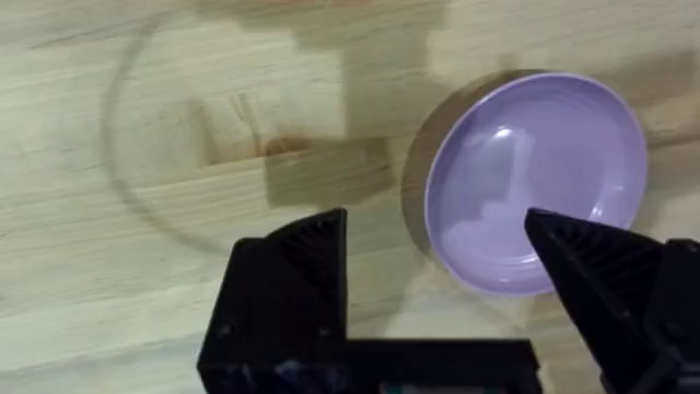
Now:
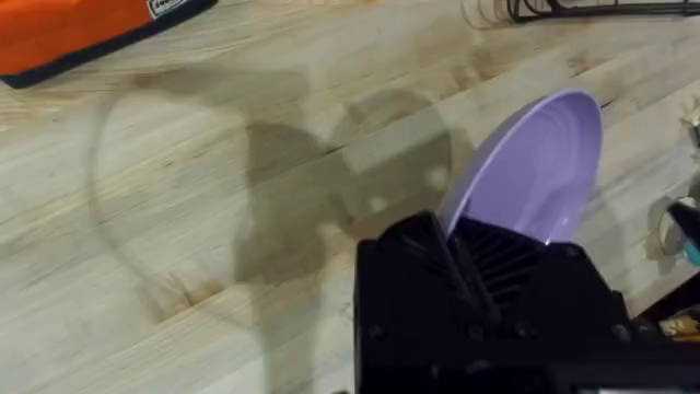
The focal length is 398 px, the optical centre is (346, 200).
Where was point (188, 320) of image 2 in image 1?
[249, 175]
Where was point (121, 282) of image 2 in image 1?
[170, 87]
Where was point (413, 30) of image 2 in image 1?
out of view
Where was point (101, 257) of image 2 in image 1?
[149, 37]
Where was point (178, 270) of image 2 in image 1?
[253, 97]
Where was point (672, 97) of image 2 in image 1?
out of view
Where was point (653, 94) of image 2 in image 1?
out of view
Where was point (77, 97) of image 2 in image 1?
out of view
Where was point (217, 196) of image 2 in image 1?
out of view
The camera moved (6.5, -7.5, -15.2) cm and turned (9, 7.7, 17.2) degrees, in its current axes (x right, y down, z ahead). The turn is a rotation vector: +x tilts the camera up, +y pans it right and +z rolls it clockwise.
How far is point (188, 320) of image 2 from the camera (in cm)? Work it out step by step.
In image 1: (249, 175)
Lens distortion: small
With the camera's turn undone = (249, 175) rotated by (-9, -7.7, -17.2) degrees = (196, 277)
Disparity in y = 277 - 320 = -43 px
Pixels from centre = 277 - 200 = 77 px
Depth = (focal length * move down - pixels from centre * move ahead) / disparity = (398 * (-7.5) - 77 * (-15.2)) / (-43) = (-2985 - (-1170.4)) / (-43) = -1814.6 / (-43) = 42.2 cm
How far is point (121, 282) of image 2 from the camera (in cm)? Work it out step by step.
In image 1: (170, 87)
Lens distortion: small
With the camera's turn undone = (170, 87) rotated by (-9, -7.7, -17.2) degrees = (89, 213)
Disparity in y = 213 - 282 = -69 px
Pixels from centre = 213 - 200 = 13 px
Depth = (focal length * move down - pixels from centre * move ahead) / disparity = (398 * (-7.5) - 13 * (-15.2)) / (-69) = (-2985 - (-197.6)) / (-69) = -2787.4 / (-69) = 40.4 cm
